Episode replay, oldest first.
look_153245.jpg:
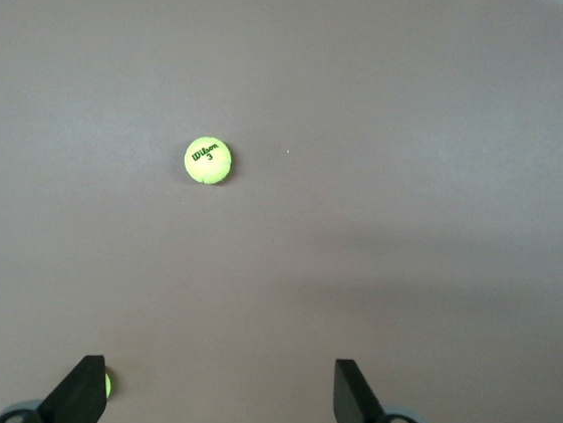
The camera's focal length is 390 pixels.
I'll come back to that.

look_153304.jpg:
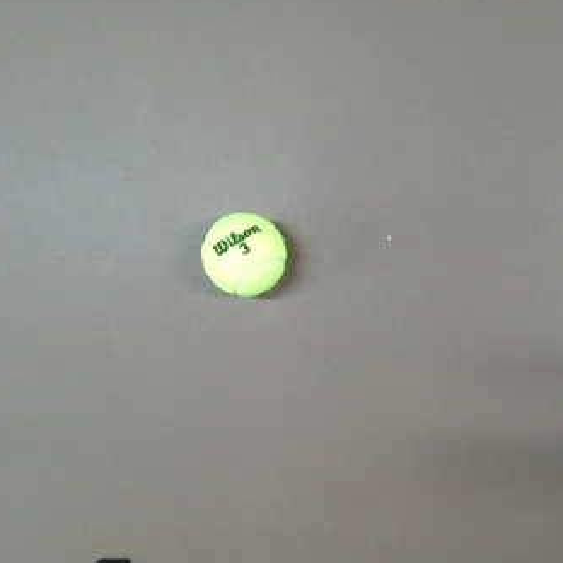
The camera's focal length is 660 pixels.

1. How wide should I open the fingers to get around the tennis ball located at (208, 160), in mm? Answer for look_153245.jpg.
about 70 millimeters
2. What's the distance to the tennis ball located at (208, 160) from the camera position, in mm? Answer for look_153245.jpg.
about 554 millimeters
